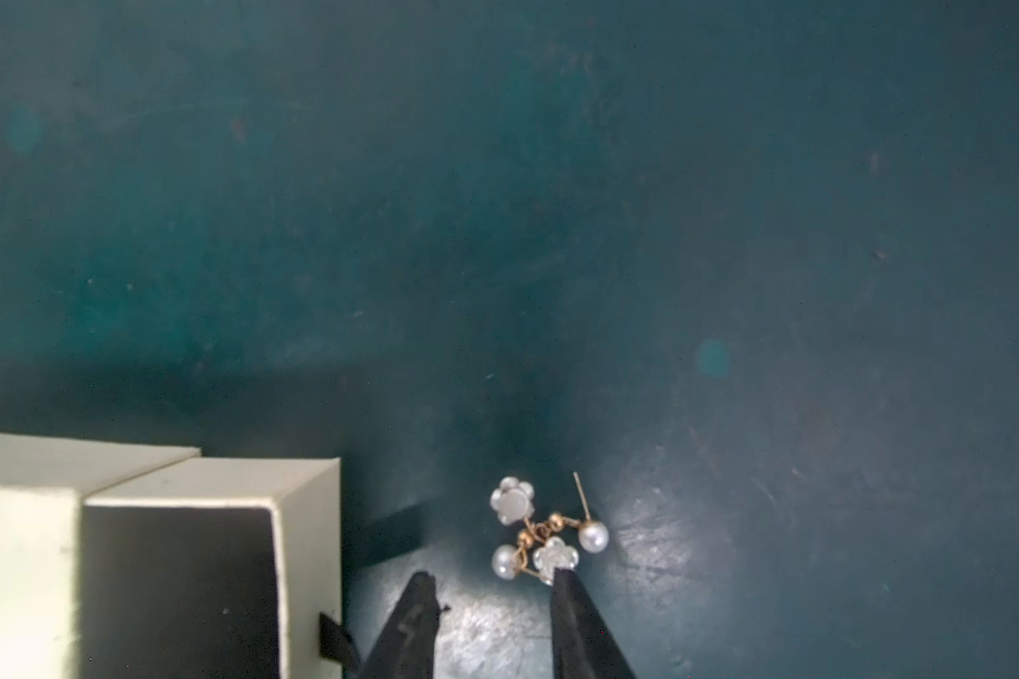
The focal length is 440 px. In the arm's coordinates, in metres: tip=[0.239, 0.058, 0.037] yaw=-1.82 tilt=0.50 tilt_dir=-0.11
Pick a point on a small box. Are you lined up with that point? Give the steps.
Small box: at (91, 593)
Going straight down, the gripper lands at: (484, 546)
Offset right in the image ≈ -0.081 m
Offset up in the image ≈ 0.002 m
Image right, in the arm's axes = (cos(yaw), sin(yaw)) = (cos(-1.82), sin(-1.82)) = (-0.247, -0.969)
Image up, in the arm's axes = (-sin(yaw), cos(yaw)) = (0.969, -0.247)
Move = offset right × image right + offset up × image up = -0.081 × (-0.247, -0.969) + 0.002 × (0.969, -0.247) = (0.022, 0.078) m
Goal = tip + move = (0.239, 0.058) + (0.022, 0.078) = (0.261, 0.136) m
Length of the move = √(0.022² + 0.078²) = 0.081 m
Lined up (within 0.02 m)? 0.081 ≥ 0.02, so no
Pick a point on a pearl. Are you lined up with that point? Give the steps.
Pearl: at (592, 535)
Going straight down, the gripper lands at: (484, 546)
Offset right in the image ≈ 0.030 m
Offset up in the image ≈ 0.004 m
Image right, in the arm's axes = (cos(yaw), sin(yaw)) = (cos(-1.82), sin(-1.82)) = (-0.247, -0.969)
Image up, in the arm's axes = (-sin(yaw), cos(yaw)) = (0.969, -0.247)
Move = offset right × image right + offset up × image up = 0.030 × (-0.247, -0.969) + 0.004 × (0.969, -0.247) = (-0.004, -0.030) m
Goal = tip + move = (0.239, 0.058) + (-0.004, -0.030) = (0.235, 0.028) m
Length of the move = √((-0.004)² + (-0.030)²) = 0.030 m
Lined up (within 0.02 m)? 0.030 ≥ 0.02, so no
